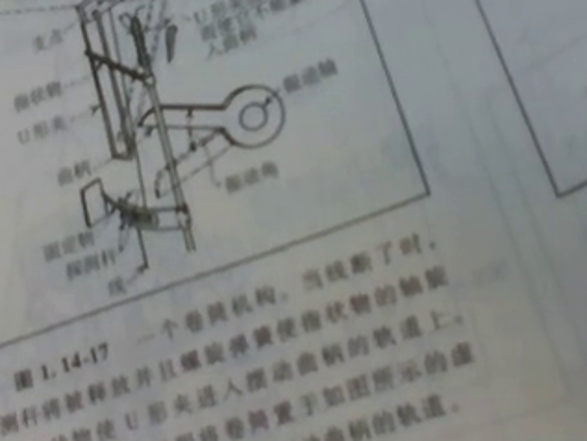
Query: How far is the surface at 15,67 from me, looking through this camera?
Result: about 0.170 m
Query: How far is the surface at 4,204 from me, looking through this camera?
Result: about 0.165 m
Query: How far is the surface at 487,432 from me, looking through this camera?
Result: about 0.127 m
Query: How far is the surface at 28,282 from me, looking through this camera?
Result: about 0.160 m
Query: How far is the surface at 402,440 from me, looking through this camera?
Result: about 0.134 m
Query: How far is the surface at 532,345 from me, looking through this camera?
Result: about 0.125 m
